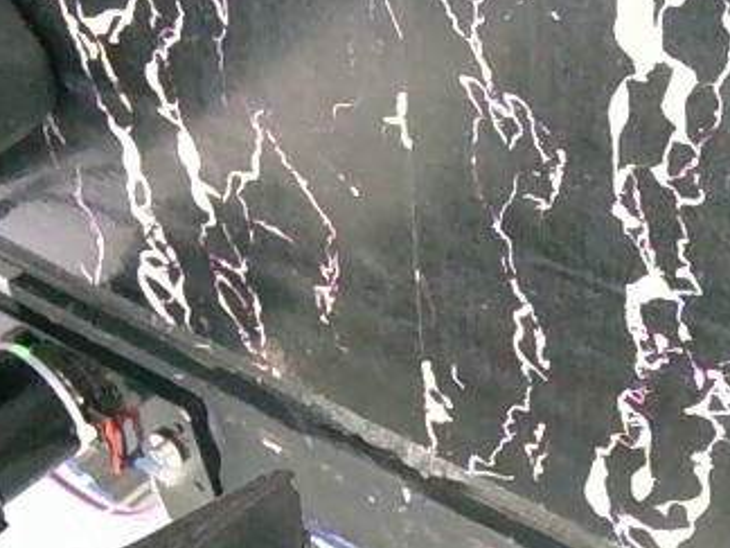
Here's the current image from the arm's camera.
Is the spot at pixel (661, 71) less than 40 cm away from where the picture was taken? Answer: Yes.
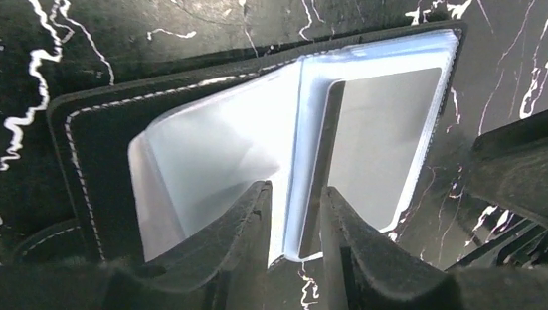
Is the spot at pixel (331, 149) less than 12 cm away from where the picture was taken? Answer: No.
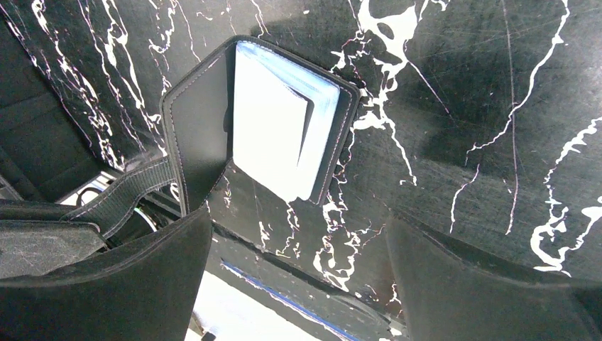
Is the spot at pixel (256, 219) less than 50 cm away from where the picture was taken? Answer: Yes.
